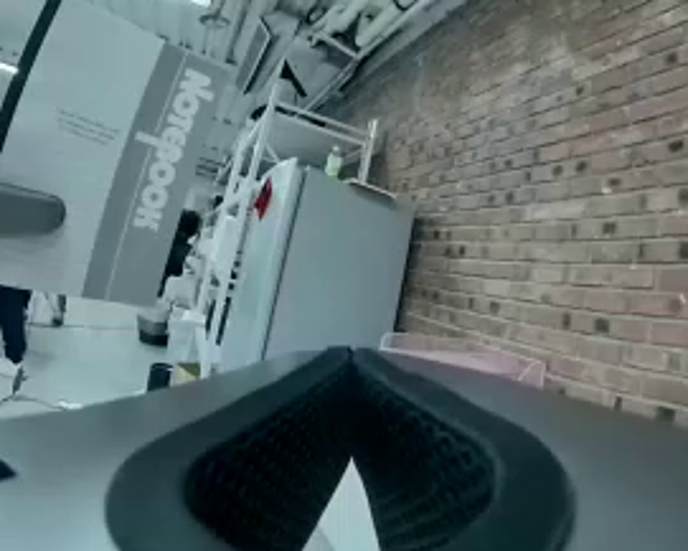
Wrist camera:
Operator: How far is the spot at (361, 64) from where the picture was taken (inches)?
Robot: 99.1in
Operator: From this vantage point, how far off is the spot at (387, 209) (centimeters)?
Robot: 145.0cm
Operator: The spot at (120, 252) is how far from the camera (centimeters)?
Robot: 25.2cm
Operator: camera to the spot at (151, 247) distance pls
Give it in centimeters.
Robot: 26.6cm
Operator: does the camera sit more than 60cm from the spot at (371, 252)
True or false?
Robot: true
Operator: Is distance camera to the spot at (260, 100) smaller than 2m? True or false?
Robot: false
